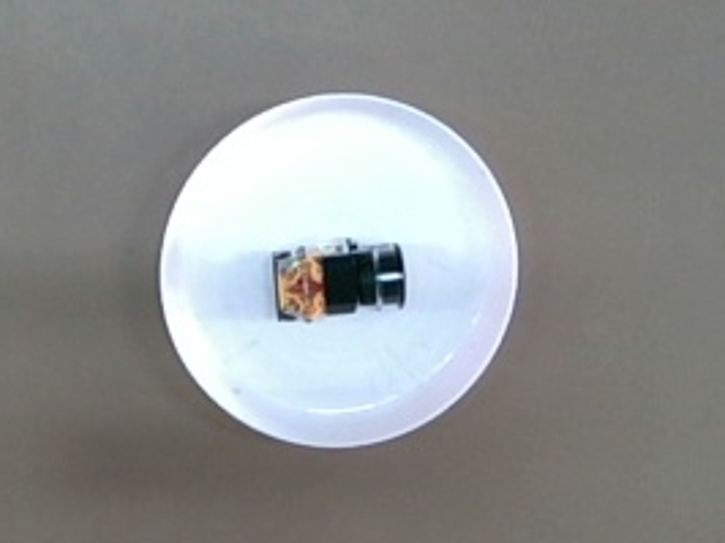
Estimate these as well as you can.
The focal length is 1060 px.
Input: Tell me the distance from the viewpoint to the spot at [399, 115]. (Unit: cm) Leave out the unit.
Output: 54.7
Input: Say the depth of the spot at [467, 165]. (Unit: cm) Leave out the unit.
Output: 55.6
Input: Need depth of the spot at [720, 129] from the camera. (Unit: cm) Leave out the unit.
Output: 58.9
